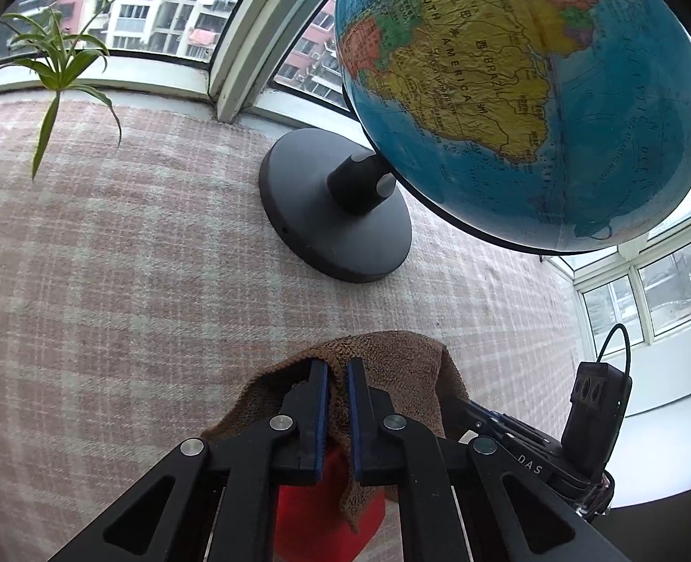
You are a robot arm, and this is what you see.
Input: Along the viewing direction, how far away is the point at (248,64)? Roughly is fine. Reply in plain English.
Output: Looks like 18 cm.
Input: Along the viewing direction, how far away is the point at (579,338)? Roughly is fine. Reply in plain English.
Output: Looks like 86 cm.
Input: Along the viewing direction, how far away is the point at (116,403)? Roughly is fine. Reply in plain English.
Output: Looks like 11 cm.
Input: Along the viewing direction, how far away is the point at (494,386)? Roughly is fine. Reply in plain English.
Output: Looks like 34 cm.
